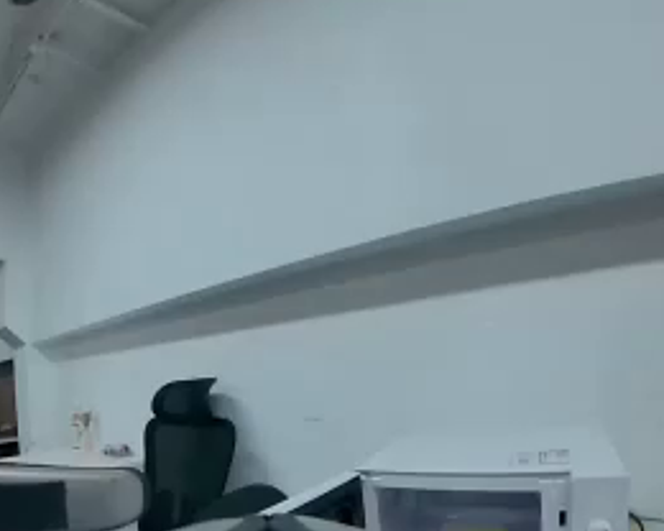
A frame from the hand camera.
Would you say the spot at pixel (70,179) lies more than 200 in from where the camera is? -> no
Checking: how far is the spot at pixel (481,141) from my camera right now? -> 0.975 m
